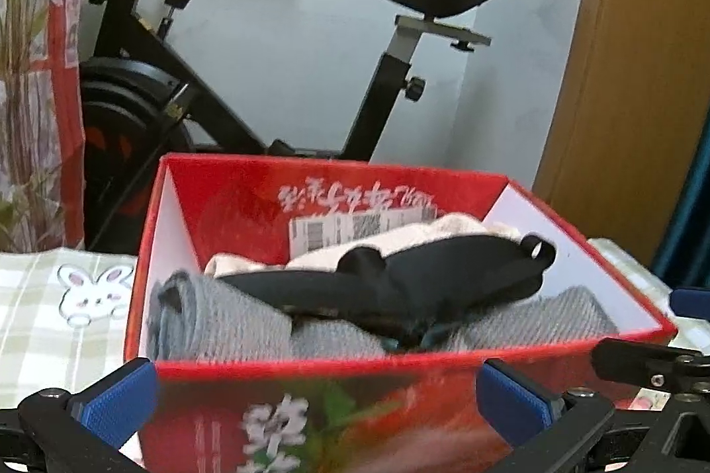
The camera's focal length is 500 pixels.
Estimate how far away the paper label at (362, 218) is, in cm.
42.8
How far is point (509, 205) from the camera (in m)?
0.417
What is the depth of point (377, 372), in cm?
19.6
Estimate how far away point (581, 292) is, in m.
0.282
